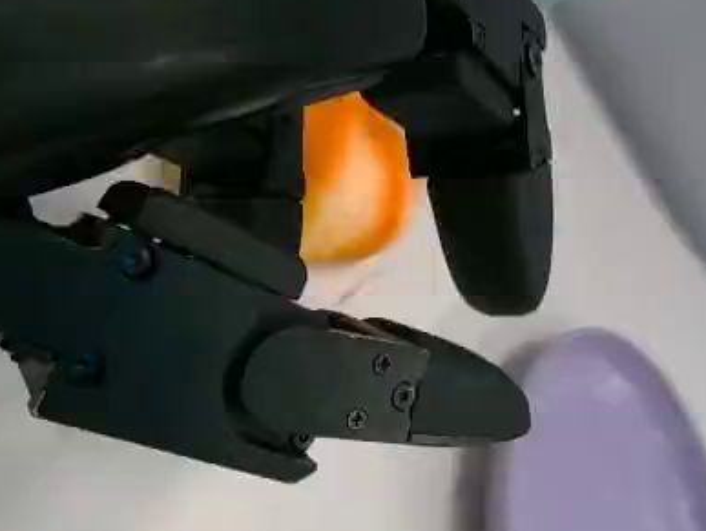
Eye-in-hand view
| the plate near (x=610, y=530) z-depth (cm) | 33.4 |
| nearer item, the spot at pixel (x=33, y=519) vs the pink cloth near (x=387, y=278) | No pink cloth in view |
| estimated depth of the spot at pixel (x=663, y=75) (cm) | 48.2 |
| lens-to-spot at pixel (x=595, y=254) distance (cm) | 39.6 |
